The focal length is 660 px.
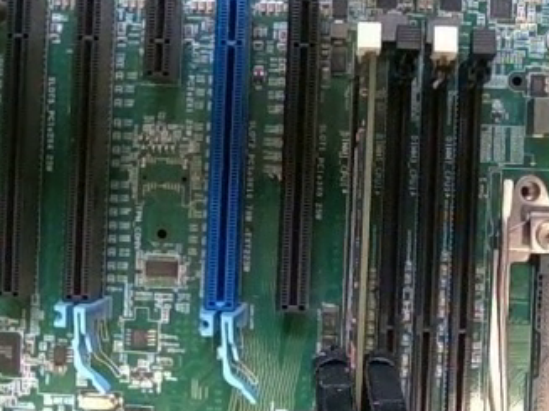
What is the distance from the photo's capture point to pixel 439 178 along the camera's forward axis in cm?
18.8

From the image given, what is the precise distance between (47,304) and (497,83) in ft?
0.486

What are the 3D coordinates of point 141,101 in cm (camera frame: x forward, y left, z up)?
(19.7, 3.9, 3.1)

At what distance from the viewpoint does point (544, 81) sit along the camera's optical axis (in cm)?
18.8

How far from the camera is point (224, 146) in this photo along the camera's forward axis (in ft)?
0.618

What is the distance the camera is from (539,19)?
0.188m

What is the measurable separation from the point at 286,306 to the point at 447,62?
81 mm

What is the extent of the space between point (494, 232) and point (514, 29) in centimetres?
6.0

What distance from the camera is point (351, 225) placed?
19.1 cm

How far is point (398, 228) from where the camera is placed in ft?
0.620

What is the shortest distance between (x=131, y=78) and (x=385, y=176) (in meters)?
0.080

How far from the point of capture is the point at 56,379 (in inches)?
7.89

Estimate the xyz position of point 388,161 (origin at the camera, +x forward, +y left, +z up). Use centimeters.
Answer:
(18.9, -3.3, 1.3)

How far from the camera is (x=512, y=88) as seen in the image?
189 mm

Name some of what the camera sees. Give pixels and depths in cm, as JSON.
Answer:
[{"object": "motherboard", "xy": [170, 203], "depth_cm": 19.7}]
